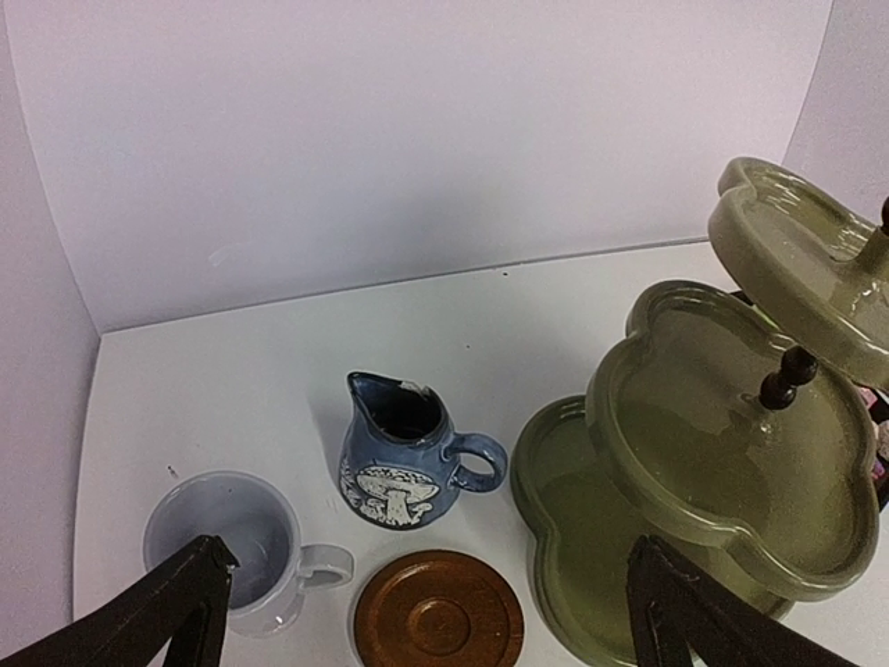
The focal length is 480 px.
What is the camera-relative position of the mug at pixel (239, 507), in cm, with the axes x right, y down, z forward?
[-11.2, 10.7, 25.0]
